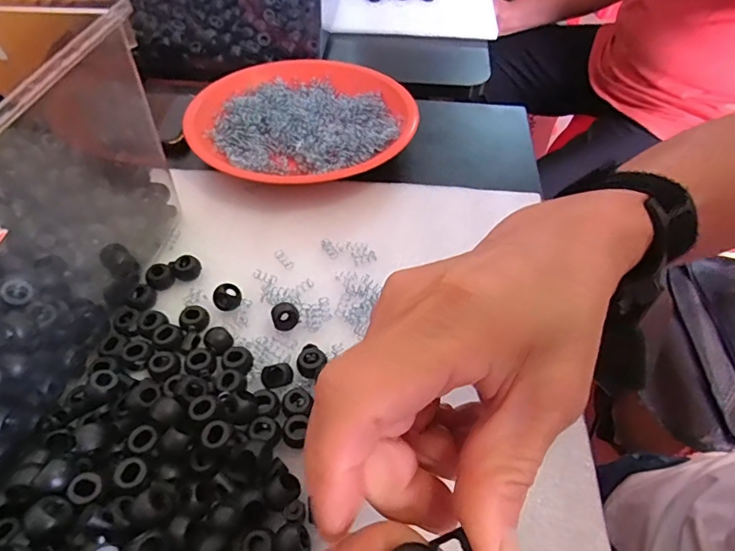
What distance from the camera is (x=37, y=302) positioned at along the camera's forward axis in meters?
0.248

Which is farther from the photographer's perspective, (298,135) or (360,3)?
(360,3)

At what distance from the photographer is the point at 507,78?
1040mm

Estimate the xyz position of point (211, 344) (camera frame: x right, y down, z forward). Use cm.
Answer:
(-9.3, 4.1, 28.2)

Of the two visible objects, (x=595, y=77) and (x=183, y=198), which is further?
(x=595, y=77)

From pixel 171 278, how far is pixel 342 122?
0.205m

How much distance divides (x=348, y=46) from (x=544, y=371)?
1.790 ft

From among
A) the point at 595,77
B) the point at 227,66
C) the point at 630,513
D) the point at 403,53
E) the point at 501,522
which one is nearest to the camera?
the point at 501,522

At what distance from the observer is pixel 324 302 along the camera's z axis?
0.311 meters

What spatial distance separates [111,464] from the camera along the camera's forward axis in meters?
0.235

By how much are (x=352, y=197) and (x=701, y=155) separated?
8.88 inches

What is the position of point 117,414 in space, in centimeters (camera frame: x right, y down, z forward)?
(-13.2, 7.3, 25.2)

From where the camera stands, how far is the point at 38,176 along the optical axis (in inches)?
11.47

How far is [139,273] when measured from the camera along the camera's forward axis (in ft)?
1.052

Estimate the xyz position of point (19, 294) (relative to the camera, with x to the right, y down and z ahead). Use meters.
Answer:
(-0.178, 0.010, 0.244)

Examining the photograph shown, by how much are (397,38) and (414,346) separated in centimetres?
55.0

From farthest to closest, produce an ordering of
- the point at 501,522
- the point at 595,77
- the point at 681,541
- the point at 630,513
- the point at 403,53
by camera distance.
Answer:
1. the point at 595,77
2. the point at 403,53
3. the point at 630,513
4. the point at 681,541
5. the point at 501,522

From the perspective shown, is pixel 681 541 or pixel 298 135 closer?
pixel 681 541

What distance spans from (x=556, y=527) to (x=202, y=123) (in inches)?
15.10

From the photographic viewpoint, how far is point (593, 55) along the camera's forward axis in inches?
36.54

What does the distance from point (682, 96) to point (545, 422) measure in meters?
0.822

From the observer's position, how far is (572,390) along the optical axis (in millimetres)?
140

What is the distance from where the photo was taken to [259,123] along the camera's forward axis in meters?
0.421
